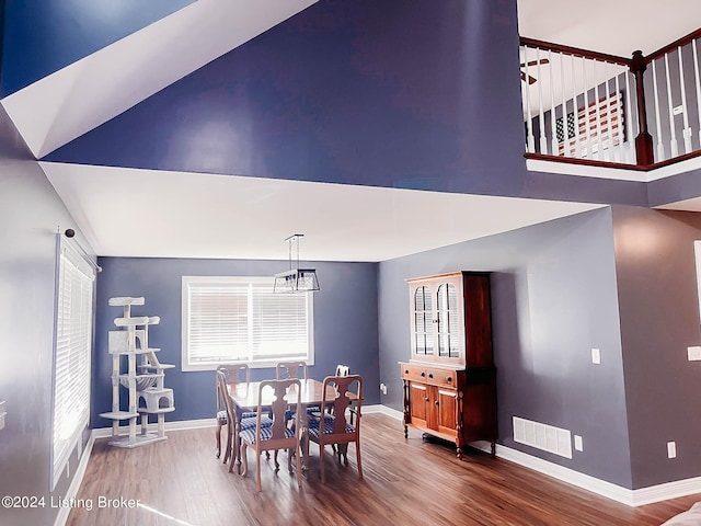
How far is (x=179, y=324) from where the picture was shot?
7.19m

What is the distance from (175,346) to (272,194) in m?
4.37

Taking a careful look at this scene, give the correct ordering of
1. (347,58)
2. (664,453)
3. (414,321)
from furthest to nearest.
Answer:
1. (414,321)
2. (664,453)
3. (347,58)

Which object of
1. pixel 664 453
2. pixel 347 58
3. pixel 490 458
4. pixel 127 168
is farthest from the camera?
pixel 490 458

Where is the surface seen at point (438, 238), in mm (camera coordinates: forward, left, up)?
(5816, -975, 272)

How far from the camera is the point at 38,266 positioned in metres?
2.67

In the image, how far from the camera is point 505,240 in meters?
5.48

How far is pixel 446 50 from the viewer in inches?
154

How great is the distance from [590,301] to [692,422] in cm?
128

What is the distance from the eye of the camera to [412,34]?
12.4 ft

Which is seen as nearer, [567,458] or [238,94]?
[238,94]

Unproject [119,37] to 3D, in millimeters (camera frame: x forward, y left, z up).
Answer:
(2051, 899, 877)

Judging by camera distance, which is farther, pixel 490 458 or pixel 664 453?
pixel 490 458

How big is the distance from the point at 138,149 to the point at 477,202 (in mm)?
2422

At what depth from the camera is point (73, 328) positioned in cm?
426

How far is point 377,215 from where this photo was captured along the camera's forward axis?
438cm

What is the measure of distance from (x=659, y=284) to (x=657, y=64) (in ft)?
7.83

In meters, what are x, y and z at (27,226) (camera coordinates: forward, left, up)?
(2.44, 1.50, 0.17)

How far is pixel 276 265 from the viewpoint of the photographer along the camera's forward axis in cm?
778

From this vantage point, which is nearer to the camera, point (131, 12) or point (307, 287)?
point (131, 12)

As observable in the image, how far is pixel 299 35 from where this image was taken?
132 inches

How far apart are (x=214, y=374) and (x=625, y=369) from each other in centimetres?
518

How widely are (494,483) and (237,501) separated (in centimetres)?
218
